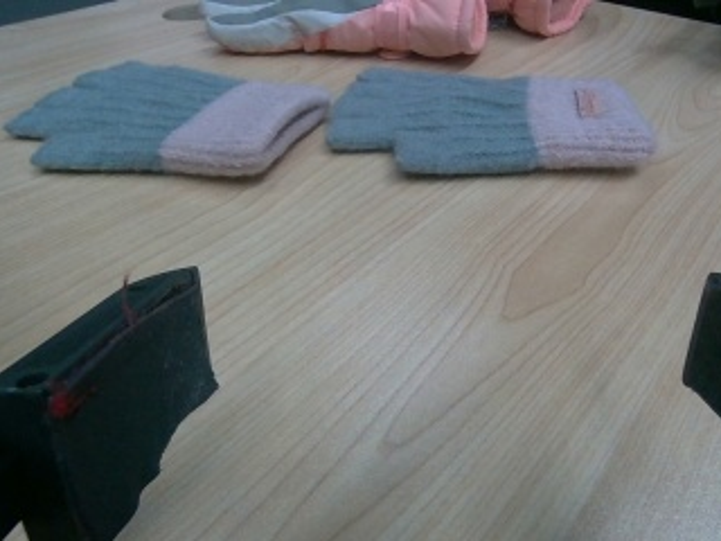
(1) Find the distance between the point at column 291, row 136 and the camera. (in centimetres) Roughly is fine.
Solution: It's about 24 cm away.
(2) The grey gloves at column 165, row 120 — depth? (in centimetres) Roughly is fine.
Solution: 25 cm or so.
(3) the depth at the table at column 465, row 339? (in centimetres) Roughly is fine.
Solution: The camera is 16 cm from the table at column 465, row 339.
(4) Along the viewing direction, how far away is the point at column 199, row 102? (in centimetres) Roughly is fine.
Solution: About 26 cm.
